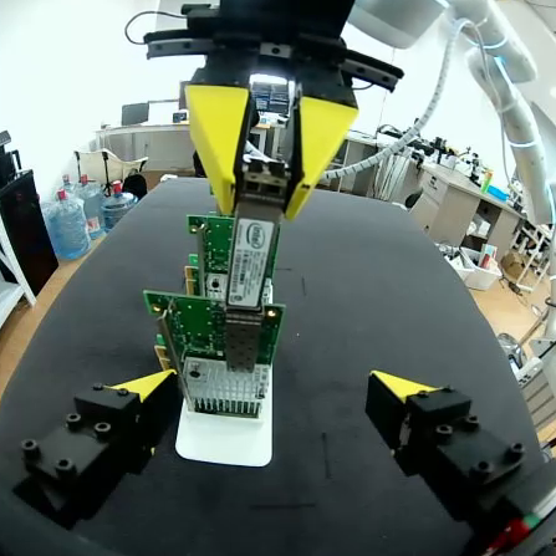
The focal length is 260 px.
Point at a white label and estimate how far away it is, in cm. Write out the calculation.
Pixel: (255, 233)
Opposite edges: (231, 260), (265, 264)
Size in pixels = √((265 - 231)² + (264 - 260)²) = 34 px
True size ≈ 1.2 cm
Distance from the camera = focal length · true size / size in pixels = 260 · 1.2 / 34 = 9.2 cm
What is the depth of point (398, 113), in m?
2.255
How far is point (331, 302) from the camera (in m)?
0.344
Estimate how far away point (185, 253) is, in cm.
39.2
